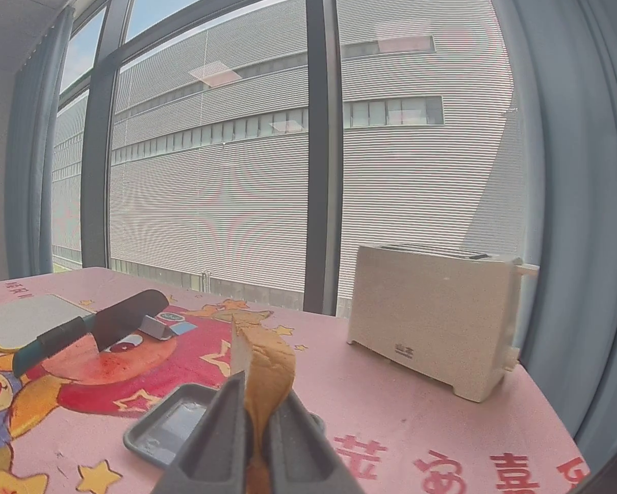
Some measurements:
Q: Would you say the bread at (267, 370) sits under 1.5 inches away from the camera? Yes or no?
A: No.
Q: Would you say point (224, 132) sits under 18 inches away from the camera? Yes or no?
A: No.
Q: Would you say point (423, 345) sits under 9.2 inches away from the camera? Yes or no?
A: No.
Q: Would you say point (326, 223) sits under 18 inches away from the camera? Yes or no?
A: No.
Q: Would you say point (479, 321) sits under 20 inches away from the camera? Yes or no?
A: Yes.
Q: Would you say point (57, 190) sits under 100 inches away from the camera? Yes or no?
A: Yes.
